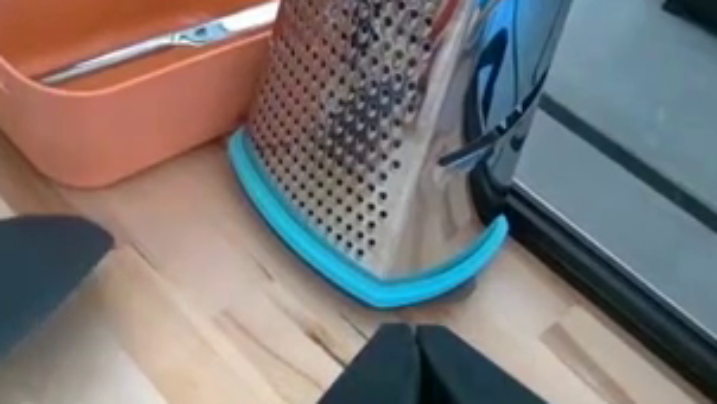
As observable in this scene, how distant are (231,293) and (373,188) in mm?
95

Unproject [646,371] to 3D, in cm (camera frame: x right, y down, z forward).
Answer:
(15.6, 9.2, 41.9)

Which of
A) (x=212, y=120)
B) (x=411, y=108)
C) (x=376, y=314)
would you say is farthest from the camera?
(x=212, y=120)

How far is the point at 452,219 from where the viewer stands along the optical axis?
1.270 feet

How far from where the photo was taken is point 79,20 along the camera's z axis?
0.49 meters

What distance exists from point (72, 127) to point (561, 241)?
277 mm

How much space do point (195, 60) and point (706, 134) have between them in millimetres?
2141

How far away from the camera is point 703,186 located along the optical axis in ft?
6.74

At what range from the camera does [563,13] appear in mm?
344

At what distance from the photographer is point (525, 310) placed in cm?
43.1

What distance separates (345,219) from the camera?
0.39 metres

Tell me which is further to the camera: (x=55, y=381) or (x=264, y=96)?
(x=264, y=96)

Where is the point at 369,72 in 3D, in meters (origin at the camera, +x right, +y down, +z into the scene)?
(0.005, -0.057, 0.342)

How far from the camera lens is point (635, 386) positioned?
410 millimetres

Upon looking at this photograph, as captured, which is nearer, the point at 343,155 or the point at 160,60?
the point at 343,155

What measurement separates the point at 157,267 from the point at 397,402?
0.34 m

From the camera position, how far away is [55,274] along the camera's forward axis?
0.34 meters

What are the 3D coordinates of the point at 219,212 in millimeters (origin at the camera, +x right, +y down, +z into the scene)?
(-78, 6, 436)

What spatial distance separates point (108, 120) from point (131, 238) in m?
0.07

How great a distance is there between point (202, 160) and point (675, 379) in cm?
29.4

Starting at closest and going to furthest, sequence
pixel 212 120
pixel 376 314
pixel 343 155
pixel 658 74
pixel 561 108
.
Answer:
pixel 343 155
pixel 376 314
pixel 212 120
pixel 561 108
pixel 658 74

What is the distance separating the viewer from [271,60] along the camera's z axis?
0.40m

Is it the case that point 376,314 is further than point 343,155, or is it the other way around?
point 376,314
